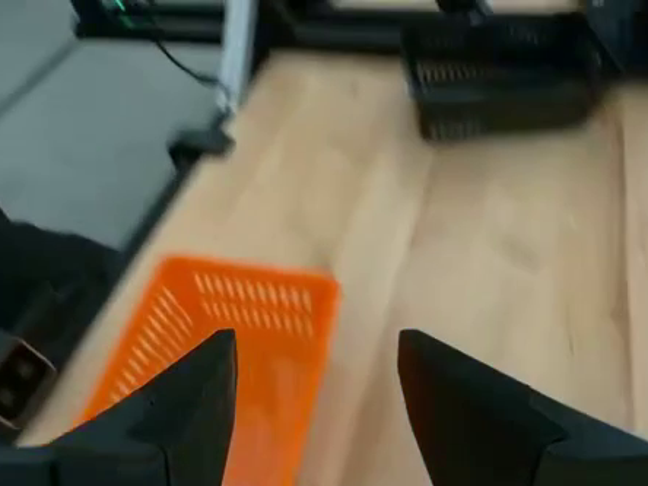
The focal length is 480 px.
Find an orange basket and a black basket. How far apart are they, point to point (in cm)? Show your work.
Orange basket: at (206, 297), depth ≈ 30.6 cm
Black basket: at (502, 70), depth ≈ 44.3 cm
Difference across the image ≈ 32.7 cm
Depth difference = 44.3 - 30.6 = 13.7 cm
Total distance = sqrt(difference across the image^2 + depth difference^2) = sqrt(32.7^2 + 13.7^2) = 35.5 cm
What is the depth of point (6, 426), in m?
0.283
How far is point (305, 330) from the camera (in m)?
0.297
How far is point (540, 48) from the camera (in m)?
0.430
